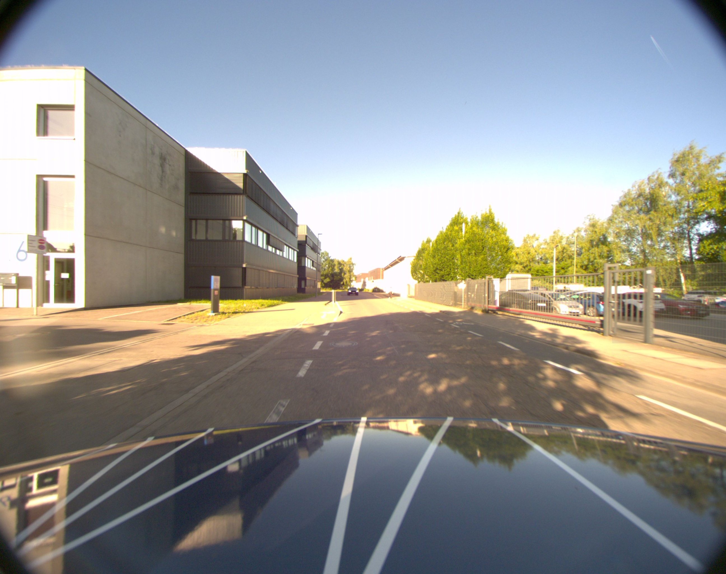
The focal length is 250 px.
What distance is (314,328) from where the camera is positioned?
35.7 feet

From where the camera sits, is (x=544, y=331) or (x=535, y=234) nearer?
(x=544, y=331)

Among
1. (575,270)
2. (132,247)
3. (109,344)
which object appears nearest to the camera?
(109,344)

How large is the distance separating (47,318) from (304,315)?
10.5m

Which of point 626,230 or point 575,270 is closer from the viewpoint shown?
point 626,230

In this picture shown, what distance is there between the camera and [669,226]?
31.9 meters

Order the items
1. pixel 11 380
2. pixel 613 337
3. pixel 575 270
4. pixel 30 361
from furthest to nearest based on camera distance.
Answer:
pixel 575 270, pixel 613 337, pixel 30 361, pixel 11 380

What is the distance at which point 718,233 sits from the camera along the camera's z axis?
28.1 meters

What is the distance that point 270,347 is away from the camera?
24.7ft

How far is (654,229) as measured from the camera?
34.1m

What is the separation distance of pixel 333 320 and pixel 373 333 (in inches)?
170

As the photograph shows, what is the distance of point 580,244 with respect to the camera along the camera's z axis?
153ft

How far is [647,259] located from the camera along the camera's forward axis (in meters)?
35.7

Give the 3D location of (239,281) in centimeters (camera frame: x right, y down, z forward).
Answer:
(-937, -63, 1905)

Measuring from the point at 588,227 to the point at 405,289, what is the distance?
35.2m

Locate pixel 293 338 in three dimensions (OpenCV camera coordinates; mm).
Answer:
(-2413, 1658, 8710)

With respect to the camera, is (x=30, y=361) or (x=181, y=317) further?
(x=181, y=317)

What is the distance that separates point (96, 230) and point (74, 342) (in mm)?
8475

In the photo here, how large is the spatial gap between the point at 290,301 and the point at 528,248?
54.7m

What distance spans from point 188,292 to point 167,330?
36.8ft

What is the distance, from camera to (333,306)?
21760 mm

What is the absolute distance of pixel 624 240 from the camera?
1566 inches

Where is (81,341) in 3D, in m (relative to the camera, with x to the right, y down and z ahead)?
(-8.31, 1.52, 7.49)
